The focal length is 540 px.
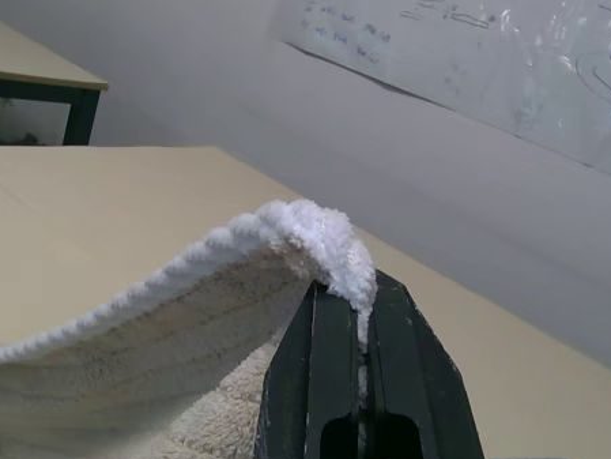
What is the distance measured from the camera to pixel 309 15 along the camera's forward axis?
1422mm

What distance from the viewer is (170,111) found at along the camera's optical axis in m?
1.724

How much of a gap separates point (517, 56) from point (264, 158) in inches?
28.01

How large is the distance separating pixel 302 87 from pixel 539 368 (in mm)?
951

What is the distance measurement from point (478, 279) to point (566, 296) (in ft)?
0.621

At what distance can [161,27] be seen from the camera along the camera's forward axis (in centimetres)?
170.3

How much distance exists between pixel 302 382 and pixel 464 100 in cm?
124.6

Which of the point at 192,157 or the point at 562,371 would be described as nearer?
the point at 562,371

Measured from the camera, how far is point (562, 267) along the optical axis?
3.786 feet

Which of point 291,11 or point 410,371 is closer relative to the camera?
point 410,371

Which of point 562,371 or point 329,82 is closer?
point 562,371

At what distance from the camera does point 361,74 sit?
1362 mm

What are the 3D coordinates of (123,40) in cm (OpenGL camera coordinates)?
(-61.8, 64.0, -180.1)

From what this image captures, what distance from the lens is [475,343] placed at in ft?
2.641

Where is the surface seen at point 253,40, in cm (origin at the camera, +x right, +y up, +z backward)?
(-14.8, 53.7, -152.1)

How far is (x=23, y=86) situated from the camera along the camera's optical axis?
1.347 m

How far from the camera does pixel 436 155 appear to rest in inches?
50.37
